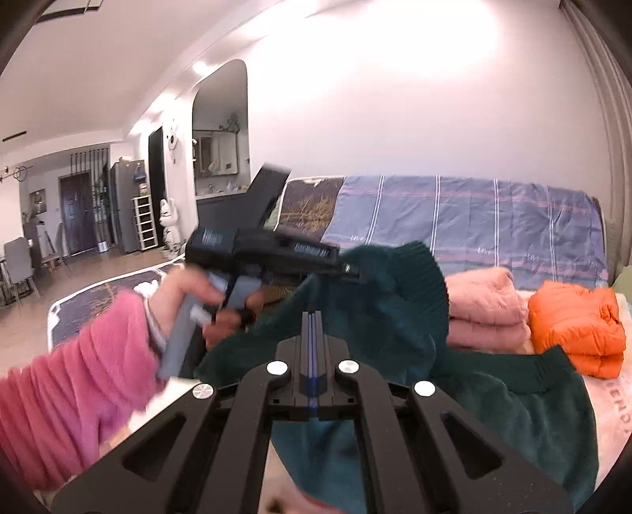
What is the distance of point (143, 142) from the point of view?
3004mm

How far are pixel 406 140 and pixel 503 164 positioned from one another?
22.19 inches

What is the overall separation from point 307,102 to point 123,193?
11.478ft

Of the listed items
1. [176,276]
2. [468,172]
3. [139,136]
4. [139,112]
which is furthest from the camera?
[139,136]

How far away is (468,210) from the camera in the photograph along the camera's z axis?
0.941m

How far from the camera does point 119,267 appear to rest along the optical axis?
8.194 feet

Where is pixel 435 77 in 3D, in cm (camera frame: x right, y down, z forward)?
(69.8, -102.2, 97.6)

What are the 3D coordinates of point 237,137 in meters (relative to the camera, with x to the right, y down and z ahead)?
(-1.223, -1.908, 3.456)

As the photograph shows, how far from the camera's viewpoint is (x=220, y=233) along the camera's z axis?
17.1 cm

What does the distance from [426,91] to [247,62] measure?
1579 millimetres

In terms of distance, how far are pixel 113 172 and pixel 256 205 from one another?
14.496 feet

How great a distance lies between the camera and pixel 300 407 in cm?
7.0

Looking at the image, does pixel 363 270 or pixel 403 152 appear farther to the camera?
pixel 403 152

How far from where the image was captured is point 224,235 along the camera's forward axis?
0.561 ft

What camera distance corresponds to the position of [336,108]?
134.8 centimetres

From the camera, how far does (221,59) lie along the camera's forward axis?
1.736 metres

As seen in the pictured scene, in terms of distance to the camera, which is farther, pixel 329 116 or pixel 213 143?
pixel 213 143
